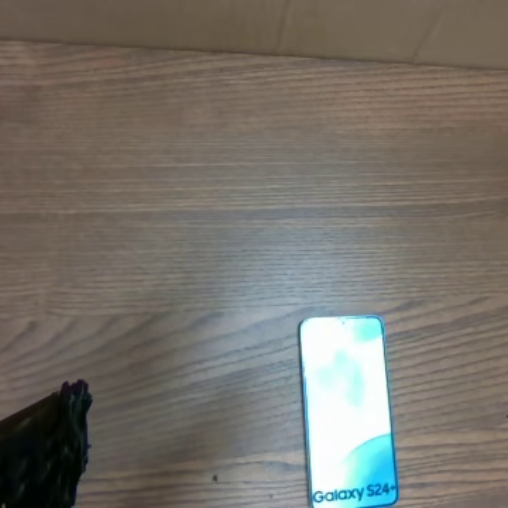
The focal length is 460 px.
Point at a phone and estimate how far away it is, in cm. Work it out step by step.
Location: (352, 456)
Edge pixels: (305, 415), (390, 409)
Size in the image = √((390 − 305)² + (415 − 409)²) = 85 px
Real size ≈ 7.3 cm
Depth = focal length × real size / size in the image = 460 × 7.3 / 85 = 39.5 cm
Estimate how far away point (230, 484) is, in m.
0.365
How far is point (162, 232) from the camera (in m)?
0.398
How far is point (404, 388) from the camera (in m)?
0.409
